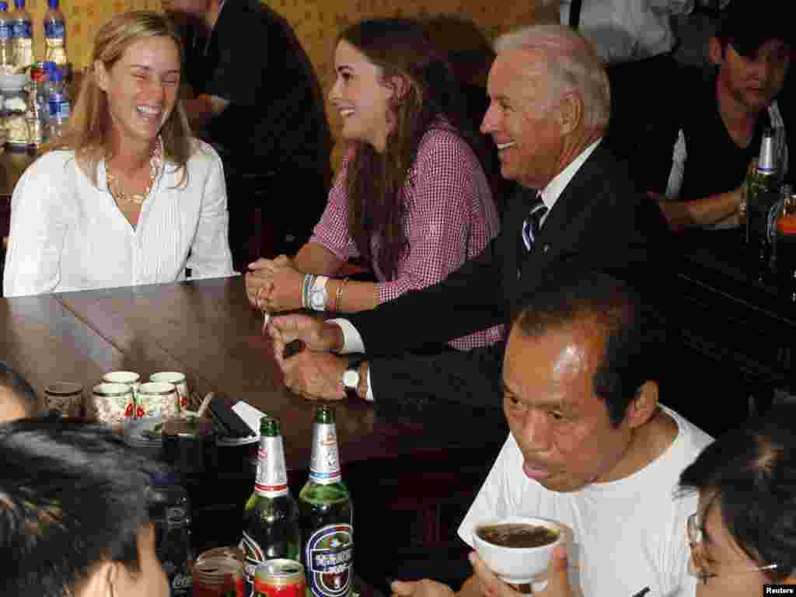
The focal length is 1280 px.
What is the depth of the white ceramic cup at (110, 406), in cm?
246.3
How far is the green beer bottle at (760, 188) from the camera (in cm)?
362.3
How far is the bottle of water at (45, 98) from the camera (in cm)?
513.3
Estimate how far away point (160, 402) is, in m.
2.453
